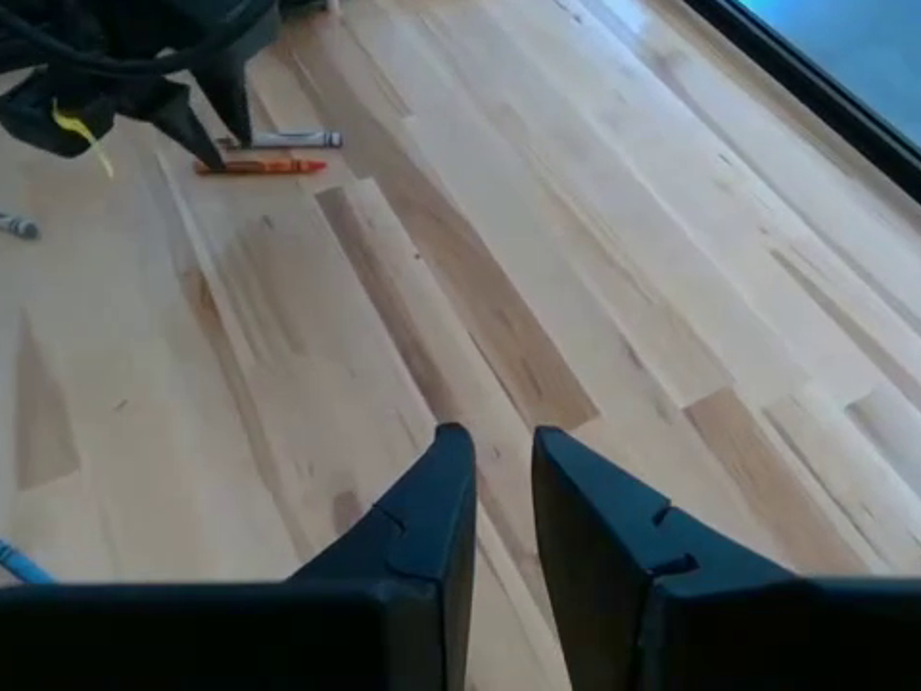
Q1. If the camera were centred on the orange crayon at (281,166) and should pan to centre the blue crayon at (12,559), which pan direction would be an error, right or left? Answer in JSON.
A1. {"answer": "right"}

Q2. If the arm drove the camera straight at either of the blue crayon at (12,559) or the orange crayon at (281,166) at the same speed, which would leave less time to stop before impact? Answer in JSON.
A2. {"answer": "the blue crayon"}

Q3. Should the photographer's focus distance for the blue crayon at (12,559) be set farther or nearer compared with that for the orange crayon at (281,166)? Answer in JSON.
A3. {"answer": "nearer"}

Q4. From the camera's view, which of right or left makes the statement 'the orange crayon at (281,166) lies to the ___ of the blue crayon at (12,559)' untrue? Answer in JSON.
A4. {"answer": "left"}

